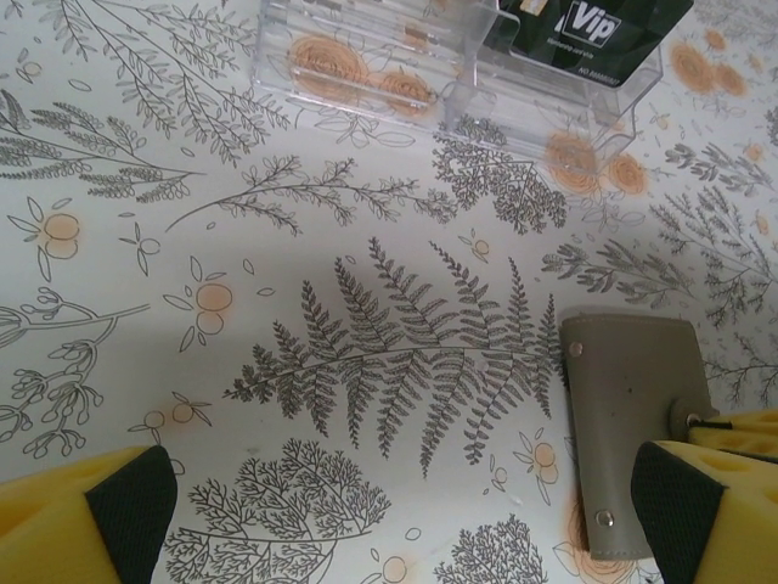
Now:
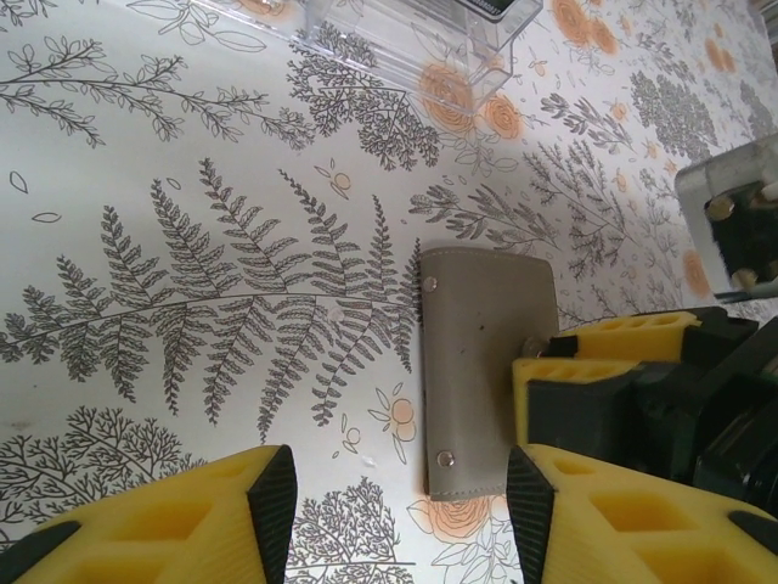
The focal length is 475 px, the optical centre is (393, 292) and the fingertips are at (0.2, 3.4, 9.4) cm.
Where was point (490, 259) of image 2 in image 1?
[632, 324]
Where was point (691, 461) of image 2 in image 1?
out of view
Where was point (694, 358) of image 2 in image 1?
out of view
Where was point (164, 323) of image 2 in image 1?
[347, 372]
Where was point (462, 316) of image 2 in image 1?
[610, 380]
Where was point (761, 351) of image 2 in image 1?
out of view
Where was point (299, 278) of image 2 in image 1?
[449, 333]
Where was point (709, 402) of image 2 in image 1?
out of view
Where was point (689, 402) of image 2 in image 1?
out of view
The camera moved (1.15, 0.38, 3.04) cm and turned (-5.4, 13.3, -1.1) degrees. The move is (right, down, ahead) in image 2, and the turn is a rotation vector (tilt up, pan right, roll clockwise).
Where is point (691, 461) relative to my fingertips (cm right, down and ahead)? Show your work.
Same point in image 1: out of view, so can't triangulate
Depth ≈ 13.3 cm
Right of the camera ≈ 8.5 cm
Down from the camera ≈ 4.8 cm
From the fingertips = (right, down, depth) - fingertips = (8.5, 4.8, 13.3) - (0.2, 3.4, 9.4) = (8.3, 1.4, 3.9) cm
Between the fingers? no
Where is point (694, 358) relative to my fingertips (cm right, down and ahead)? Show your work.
Same point in image 1: out of view, so can't triangulate
Depth ≈ 17.4 cm
Right of the camera ≈ 11.2 cm
Down from the camera ≈ 2.4 cm
From the fingertips = (right, down, depth) - fingertips = (11.2, 2.4, 17.4) - (0.2, 3.4, 9.4) = (11.0, -1.0, 8.0) cm
Between the fingers? no
